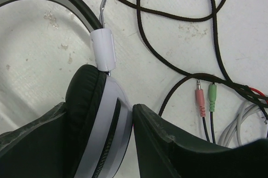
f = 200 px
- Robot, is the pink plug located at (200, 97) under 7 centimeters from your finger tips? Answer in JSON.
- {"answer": false}
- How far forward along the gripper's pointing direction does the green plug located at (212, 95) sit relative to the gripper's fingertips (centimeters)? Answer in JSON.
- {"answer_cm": 6.5}
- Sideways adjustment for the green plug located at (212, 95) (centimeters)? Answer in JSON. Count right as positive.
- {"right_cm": 13.8}
